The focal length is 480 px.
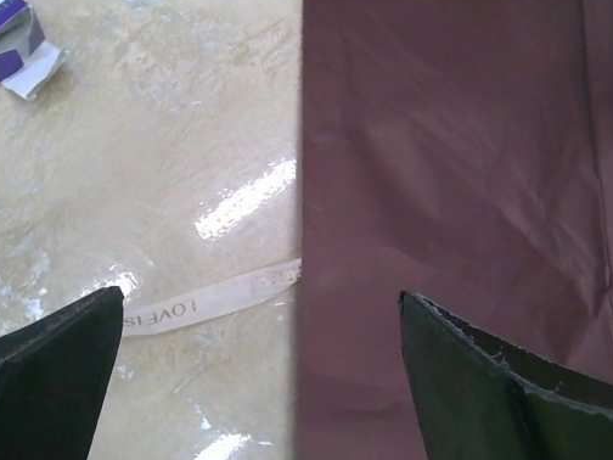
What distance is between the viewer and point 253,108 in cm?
36.8

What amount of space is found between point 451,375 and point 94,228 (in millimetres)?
290

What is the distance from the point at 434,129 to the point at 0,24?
327 mm

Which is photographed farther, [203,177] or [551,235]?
[551,235]

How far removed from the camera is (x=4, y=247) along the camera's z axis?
1.026 feet

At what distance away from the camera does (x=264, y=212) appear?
357 millimetres

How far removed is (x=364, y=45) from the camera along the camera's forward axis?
0.40 metres

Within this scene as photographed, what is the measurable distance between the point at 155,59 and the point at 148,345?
0.701 ft

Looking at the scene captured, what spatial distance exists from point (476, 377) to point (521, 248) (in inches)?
13.42

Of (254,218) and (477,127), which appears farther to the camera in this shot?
(477,127)

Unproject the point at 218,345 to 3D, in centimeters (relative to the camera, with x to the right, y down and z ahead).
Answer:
(-6.3, 8.1, 33.5)

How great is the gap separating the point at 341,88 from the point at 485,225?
164mm

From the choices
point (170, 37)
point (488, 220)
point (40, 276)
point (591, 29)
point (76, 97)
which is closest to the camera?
point (40, 276)

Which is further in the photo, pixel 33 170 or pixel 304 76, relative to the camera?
pixel 304 76

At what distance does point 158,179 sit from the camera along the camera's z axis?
343mm

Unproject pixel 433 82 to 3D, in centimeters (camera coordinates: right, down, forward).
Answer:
(10.8, -12.6, 40.6)

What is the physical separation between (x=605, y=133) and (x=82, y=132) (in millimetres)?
447

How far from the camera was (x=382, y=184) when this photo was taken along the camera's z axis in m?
0.38

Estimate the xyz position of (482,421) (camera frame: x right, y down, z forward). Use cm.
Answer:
(3.3, 3.6, 9.0)

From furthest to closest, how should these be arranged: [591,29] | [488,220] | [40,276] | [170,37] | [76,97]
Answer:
[591,29] > [488,220] > [170,37] > [76,97] > [40,276]

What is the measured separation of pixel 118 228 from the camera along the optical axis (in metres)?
0.33

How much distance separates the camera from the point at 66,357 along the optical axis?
0.349 feet

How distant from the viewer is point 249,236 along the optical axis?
0.35 meters
